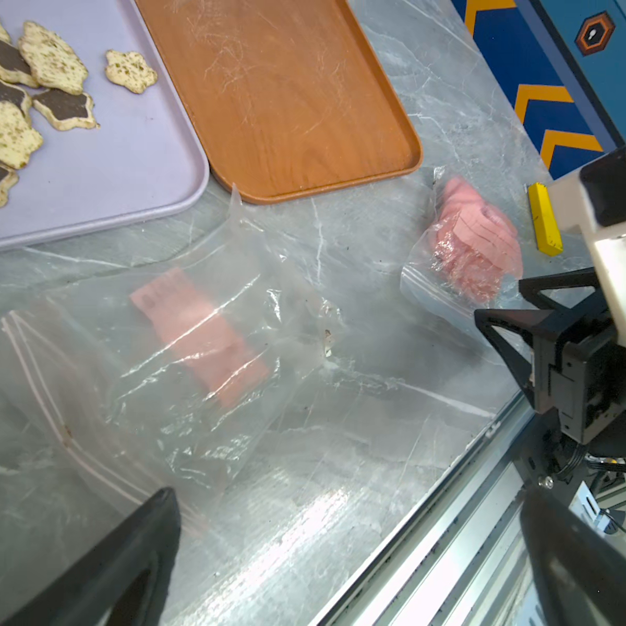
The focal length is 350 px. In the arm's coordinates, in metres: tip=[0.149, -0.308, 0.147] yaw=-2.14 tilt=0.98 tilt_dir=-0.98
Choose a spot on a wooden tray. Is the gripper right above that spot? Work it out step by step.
Wooden tray: pixel (303, 127)
Spot straight below the gripper: (236, 484)
Error right in the image ≈ 0.024 m
Error up in the image ≈ 0.266 m
Image right, in the arm's axes = (cos(yaw), sin(yaw)) = (cos(-2.14), sin(-2.14)) = (-0.539, -0.842)
Image up, in the arm's axes = (-sin(yaw), cos(yaw)) = (0.842, -0.539)
Move = error right × image right + error up × image up = 0.024 × (-0.539, -0.842) + 0.266 × (0.842, -0.539) = (0.211, -0.164) m
New position = tip + move = (0.149, -0.308) + (0.211, -0.164) = (0.360, -0.472) m
Distance to move = √(0.211² + (-0.164)²) = 0.267 m
Lined up (within 0.02 m)? 0.267 ≥ 0.02, so no
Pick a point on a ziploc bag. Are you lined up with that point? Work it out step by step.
Ziploc bag: pixel (153, 363)
Spot straight below the gripper: (236, 484)
Error right in the image ≈ -0.054 m
Error up in the image ≈ 0.060 m
Image right, in the arm's axes = (cos(yaw), sin(yaw)) = (cos(-2.14), sin(-2.14)) = (-0.539, -0.842)
Image up, in the arm's axes = (-sin(yaw), cos(yaw)) = (0.842, -0.539)
Move = error right × image right + error up × image up = -0.054 × (-0.539, -0.842) + 0.060 × (0.842, -0.539) = (0.080, 0.013) m
New position = tip + move = (0.149, -0.308) + (0.080, 0.013) = (0.229, -0.295) m
Distance to move = √(0.080² + 0.013²) = 0.081 m
Lined up (within 0.02 m)? 0.081 ≥ 0.02, so no
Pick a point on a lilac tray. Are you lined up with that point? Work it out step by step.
Lilac tray: pixel (122, 172)
Spot straight below the gripper: (236, 484)
Error right in the image ≈ -0.092 m
Error up in the image ≈ 0.170 m
Image right, in the arm's axes = (cos(yaw), sin(yaw)) = (cos(-2.14), sin(-2.14)) = (-0.539, -0.842)
Image up, in the arm's axes = (-sin(yaw), cos(yaw)) = (0.842, -0.539)
Move = error right × image right + error up × image up = -0.092 × (-0.539, -0.842) + 0.170 × (0.842, -0.539) = (0.193, -0.014) m
New position = tip + move = (0.149, -0.308) + (0.193, -0.014) = (0.342, -0.322) m
Distance to move = √(0.193² + (-0.014)²) = 0.194 m
Lined up (within 0.02 m)? 0.194 ≥ 0.02, so no
